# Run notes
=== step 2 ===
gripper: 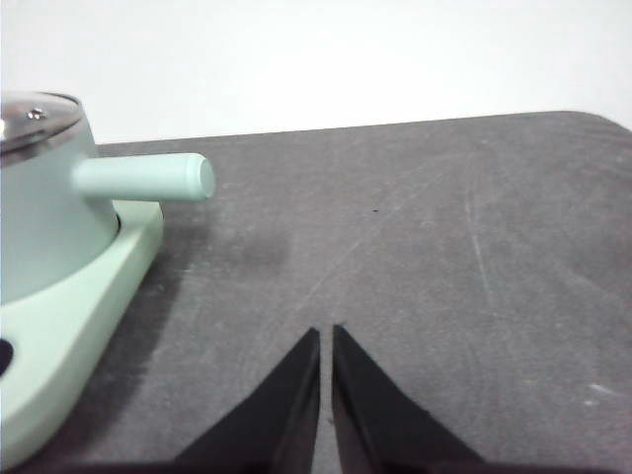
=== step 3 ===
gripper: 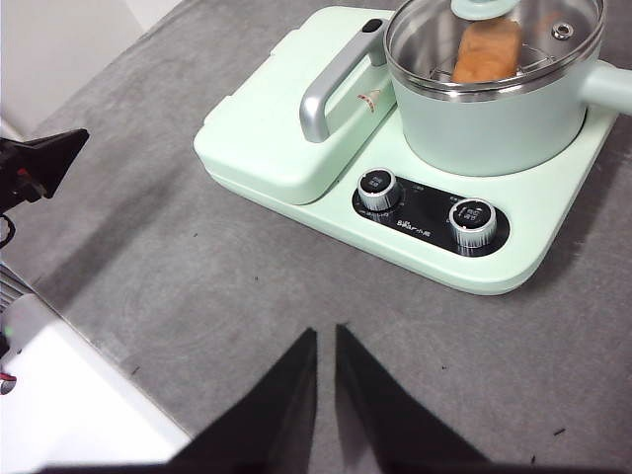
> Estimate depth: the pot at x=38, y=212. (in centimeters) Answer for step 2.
26.8 cm
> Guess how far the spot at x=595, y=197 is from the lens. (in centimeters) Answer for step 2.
46.4 cm
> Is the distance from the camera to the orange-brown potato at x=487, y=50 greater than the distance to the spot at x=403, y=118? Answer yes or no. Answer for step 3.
no
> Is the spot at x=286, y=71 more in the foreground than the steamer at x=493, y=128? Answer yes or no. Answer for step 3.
no
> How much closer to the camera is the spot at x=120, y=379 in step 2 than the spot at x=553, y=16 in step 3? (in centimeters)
5.1 cm
